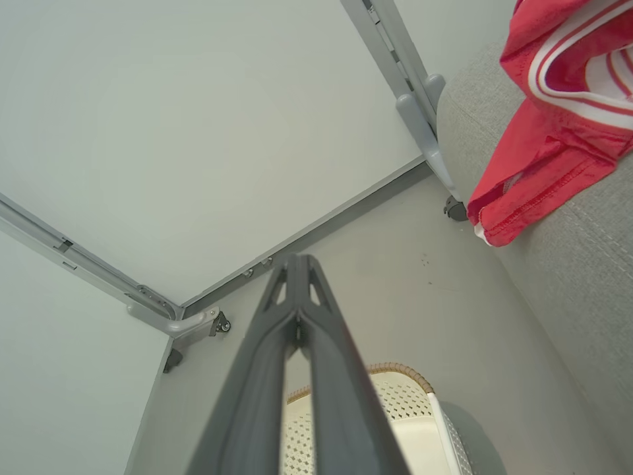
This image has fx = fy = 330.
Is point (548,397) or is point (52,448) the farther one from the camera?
point (52,448)
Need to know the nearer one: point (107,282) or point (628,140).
point (628,140)
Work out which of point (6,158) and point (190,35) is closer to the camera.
point (190,35)
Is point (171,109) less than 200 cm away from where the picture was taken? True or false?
true
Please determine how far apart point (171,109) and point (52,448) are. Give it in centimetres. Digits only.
83
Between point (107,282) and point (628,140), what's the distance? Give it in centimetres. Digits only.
115
